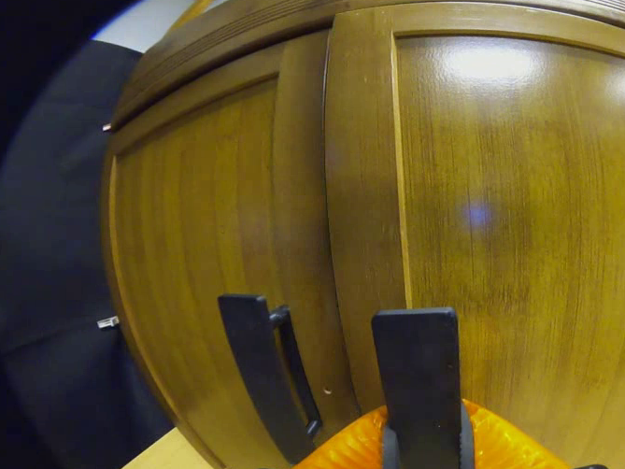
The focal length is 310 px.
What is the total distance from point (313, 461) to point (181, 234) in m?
0.18

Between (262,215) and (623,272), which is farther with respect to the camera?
(262,215)

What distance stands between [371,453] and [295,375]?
3.66 inches

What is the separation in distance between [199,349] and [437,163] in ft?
0.73

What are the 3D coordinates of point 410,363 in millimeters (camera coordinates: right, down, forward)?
(31, 50, 89)

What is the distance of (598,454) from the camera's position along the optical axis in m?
0.07

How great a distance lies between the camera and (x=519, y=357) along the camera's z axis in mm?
102

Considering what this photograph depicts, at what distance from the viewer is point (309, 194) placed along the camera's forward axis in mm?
143

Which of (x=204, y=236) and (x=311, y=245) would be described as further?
(x=204, y=236)

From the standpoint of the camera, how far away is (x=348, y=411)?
0.501 ft

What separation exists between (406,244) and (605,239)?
0.09m

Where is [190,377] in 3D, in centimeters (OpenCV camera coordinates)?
(-12.9, 13.9, 23.8)

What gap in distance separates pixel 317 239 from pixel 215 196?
0.264 feet

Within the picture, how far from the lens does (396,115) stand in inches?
4.60

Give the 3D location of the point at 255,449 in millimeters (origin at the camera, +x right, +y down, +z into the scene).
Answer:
(-83, 227, 224)

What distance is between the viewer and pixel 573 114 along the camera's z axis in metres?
0.08

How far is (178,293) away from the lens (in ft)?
0.72

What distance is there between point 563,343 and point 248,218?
0.18 m

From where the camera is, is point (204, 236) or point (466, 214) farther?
point (204, 236)

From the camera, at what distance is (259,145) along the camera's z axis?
0.518ft

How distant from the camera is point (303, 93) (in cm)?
14.1
